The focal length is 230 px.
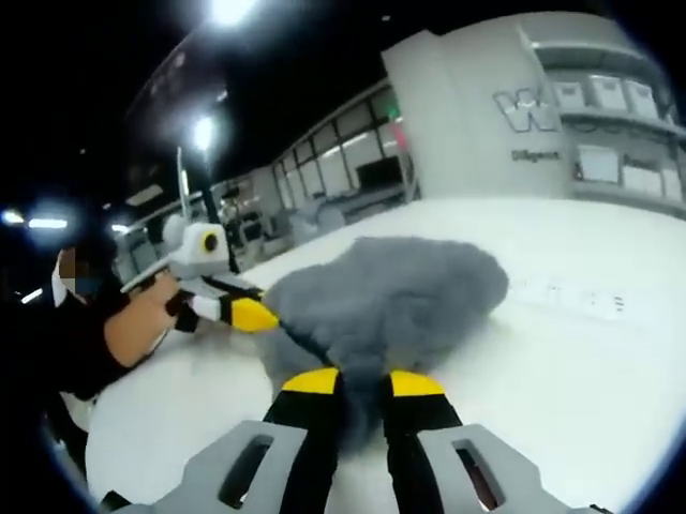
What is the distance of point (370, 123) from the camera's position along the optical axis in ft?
10.902

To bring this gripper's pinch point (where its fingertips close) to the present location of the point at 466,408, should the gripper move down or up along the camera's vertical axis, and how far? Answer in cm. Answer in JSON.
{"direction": "down", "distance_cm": 3.3}

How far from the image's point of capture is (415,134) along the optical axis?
2230 mm

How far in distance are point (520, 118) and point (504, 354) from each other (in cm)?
249.4

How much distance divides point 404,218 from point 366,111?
142.89 inches

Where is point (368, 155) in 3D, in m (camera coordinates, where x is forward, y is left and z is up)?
(3.671, -0.184, 1.978)

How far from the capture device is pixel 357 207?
2.190 meters

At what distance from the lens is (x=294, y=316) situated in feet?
0.567

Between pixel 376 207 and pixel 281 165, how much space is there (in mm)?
4431

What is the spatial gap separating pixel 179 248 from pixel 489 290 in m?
0.313

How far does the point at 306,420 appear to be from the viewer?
0.062 m

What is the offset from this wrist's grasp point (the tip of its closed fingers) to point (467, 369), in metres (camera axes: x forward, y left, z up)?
(0.011, -0.068, -0.019)

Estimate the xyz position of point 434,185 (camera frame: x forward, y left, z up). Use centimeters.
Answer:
(239.8, -88.6, 94.5)

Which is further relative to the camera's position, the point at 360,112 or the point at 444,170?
the point at 360,112

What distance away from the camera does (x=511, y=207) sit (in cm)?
52.5

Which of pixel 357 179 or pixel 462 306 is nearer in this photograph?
pixel 462 306

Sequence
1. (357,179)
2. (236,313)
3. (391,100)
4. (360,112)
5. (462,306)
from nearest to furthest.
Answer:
(462,306) → (236,313) → (391,100) → (360,112) → (357,179)

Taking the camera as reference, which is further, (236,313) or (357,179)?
(357,179)

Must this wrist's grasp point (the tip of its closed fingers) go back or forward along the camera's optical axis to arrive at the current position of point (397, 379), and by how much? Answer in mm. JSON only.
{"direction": "back", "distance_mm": 31}

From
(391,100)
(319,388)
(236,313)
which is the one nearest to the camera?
(319,388)

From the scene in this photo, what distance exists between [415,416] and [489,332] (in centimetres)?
13.2

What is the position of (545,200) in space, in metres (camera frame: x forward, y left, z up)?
(0.511, -0.589, 0.211)

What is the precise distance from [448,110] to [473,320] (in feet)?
8.531

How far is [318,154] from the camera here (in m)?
4.515

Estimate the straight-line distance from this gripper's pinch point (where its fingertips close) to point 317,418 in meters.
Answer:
0.069

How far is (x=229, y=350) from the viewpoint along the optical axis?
23.5cm

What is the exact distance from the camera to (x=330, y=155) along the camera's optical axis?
4.292 metres
